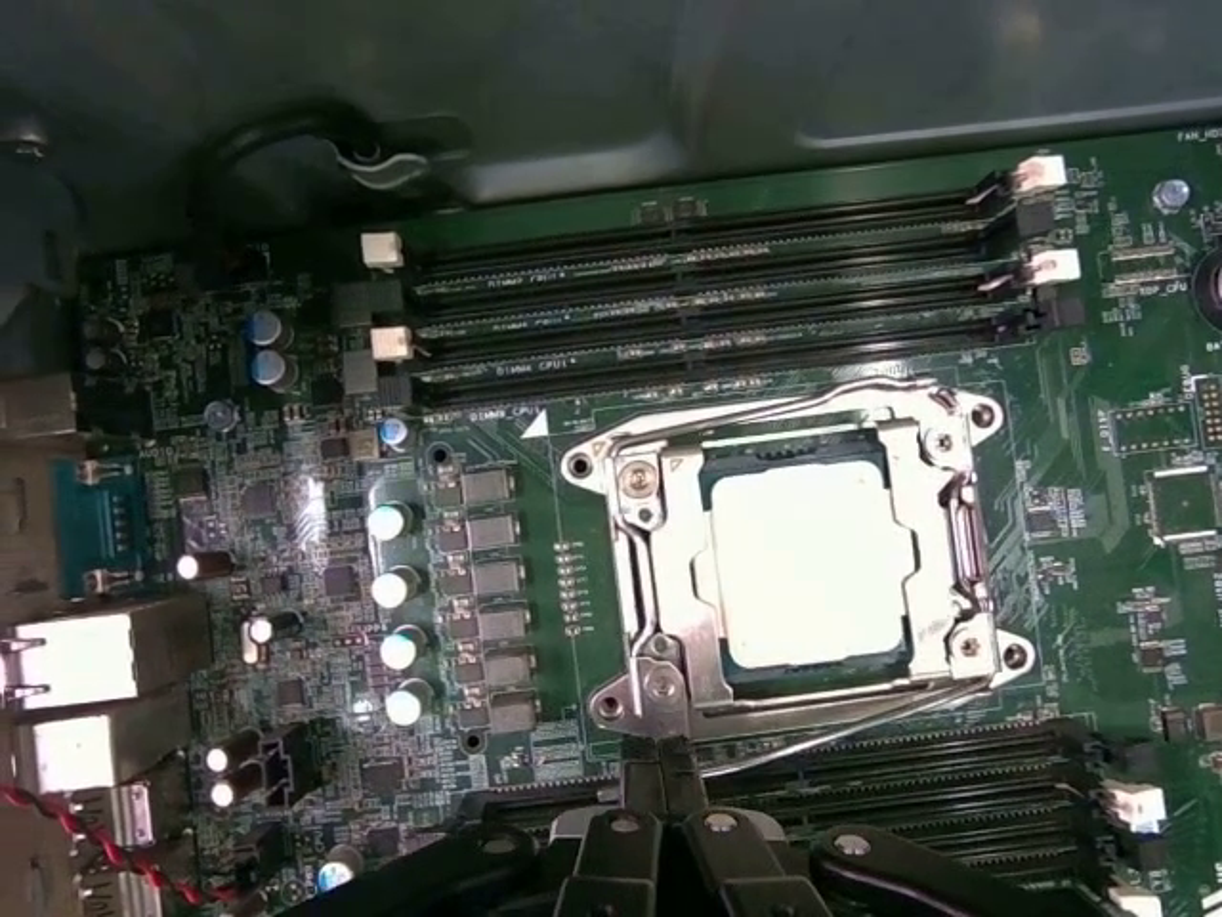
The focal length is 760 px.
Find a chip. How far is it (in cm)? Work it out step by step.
Position in the image: (489, 486)
Opposite edges: (463, 489), (511, 483)
Size in pixels = sqrt((511 - 463)^2 + (489 - 483)^2) = 48 px
Real size ≈ 1.1 cm
Depth = focal length * real size / size in pixels = 760 * 1.1 / 48 = 17.4 cm
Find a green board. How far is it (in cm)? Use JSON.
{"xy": [1104, 553], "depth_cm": 17.5}
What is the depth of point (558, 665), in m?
0.173
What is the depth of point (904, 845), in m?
0.100
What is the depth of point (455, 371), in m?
0.174
